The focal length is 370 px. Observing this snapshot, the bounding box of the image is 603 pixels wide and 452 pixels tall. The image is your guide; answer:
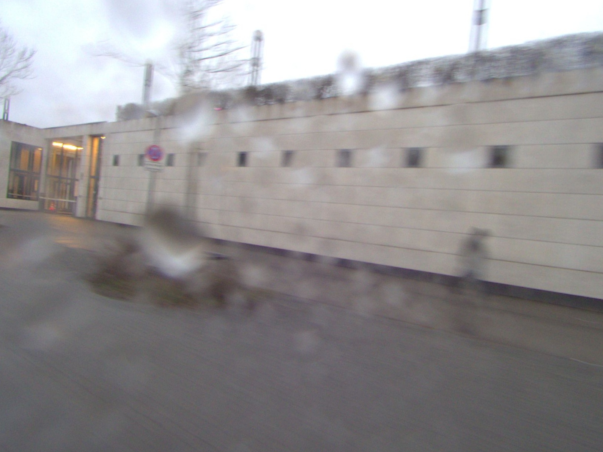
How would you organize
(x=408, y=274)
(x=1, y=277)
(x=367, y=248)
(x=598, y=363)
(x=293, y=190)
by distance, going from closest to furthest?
(x=1, y=277) < (x=598, y=363) < (x=408, y=274) < (x=367, y=248) < (x=293, y=190)

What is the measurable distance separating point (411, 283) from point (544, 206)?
384 centimetres

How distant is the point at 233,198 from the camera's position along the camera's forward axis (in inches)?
620

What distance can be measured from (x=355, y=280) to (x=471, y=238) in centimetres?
299

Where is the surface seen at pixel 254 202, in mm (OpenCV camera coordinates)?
(-1871, -899, 15129)

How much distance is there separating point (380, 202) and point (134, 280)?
8011 mm

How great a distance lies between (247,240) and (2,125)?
66.8ft

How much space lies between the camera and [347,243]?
41.4 feet

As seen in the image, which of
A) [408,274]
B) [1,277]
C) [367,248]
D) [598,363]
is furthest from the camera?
[367,248]

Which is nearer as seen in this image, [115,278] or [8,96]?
[115,278]

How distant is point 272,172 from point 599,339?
11238 mm

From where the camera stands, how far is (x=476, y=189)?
10445 millimetres

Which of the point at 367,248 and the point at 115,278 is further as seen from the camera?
the point at 367,248

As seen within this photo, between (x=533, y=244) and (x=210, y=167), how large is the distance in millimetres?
12654

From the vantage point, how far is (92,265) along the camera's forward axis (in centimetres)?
812

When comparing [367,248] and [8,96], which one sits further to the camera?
[8,96]

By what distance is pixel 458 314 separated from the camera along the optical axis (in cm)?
679

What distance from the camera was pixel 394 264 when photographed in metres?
11.6

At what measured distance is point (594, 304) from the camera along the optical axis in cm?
876

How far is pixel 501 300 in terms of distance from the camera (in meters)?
8.82

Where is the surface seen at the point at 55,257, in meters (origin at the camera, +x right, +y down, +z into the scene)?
(-5.73, 0.72, 8.84)

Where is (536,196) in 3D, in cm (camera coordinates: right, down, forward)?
(610, -73, 961)

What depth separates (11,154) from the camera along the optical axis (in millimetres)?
24860
